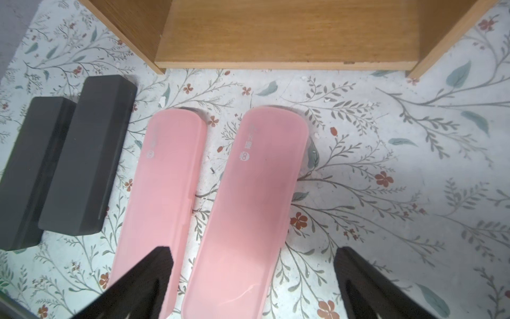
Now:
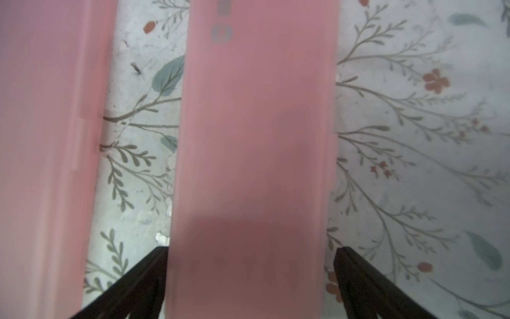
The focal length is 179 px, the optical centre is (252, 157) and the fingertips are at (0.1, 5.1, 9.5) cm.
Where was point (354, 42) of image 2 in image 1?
[329, 155]
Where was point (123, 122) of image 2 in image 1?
[204, 198]
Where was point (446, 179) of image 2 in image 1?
[397, 243]
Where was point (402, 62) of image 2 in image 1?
[360, 167]
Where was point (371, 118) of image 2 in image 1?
[342, 201]
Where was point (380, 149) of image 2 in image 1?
[349, 221]
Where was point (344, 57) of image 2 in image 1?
[323, 164]
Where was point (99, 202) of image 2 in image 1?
[189, 241]
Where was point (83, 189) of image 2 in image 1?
[184, 234]
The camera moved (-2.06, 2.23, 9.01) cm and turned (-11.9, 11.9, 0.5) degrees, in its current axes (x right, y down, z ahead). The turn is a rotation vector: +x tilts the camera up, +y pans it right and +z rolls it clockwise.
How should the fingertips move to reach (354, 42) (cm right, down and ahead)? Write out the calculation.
Match in image 1: (329, 155)
Lens distortion: small, but non-square pixels can throw off triangulation
Estimated depth ≈ 10.8 cm
Right of the camera ≈ 6.2 cm
Down from the camera ≈ -6.5 cm
Offset = (right, down, depth) − fingertips = (6.2, -6.5, 10.8) − (0.1, 5.1, 9.5) = (6.1, -11.6, 1.3) cm
Between the fingers? no
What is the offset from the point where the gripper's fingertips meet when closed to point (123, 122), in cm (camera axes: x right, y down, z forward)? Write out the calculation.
Match in image 1: (204, 198)
Lens distortion: small
Without the rotation = (204, 198) rotated by (11.9, -11.9, -0.5) degrees = (163, 162)
Parallax in x = 163 − 123 = 40 px
Pixels from centre = 163 − 252 = -89 px
Depth = (focal length × move right − pixels from centre × move ahead) / parallax = (179 × (-2.06) − (-89) × 9.01) / 40 = (-368.74 − (-801.89)) / 40 = 433.15 / 40 = 10.8 cm
Right of the camera = (x − centre x) × depth / focal length = (123 − 252) × 10.8 / 179 = -7.8 cm
Down from the camera = (y − centre y) × depth / focal length = (122 − 157) × 10.8 / 179 = -2.1 cm
Offset = (right, down, depth) − fingertips = (-7.8, -2.1, 10.8) − (0.1, 5.1, 9.5) = (-7.9, -7.2, 1.3) cm
Between the fingers? no
